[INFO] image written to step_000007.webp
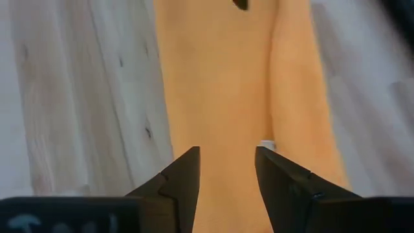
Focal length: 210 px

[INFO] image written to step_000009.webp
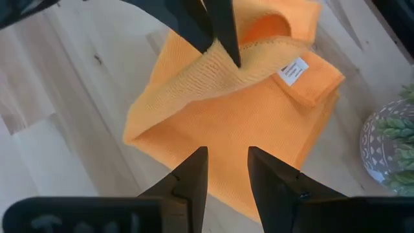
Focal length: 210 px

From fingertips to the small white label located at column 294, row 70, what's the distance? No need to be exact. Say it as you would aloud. Fourteen centimetres.
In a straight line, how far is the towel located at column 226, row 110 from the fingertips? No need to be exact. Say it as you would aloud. Ten centimetres.
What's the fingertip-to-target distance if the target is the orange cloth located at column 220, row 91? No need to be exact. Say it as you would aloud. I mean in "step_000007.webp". Eleven centimetres.
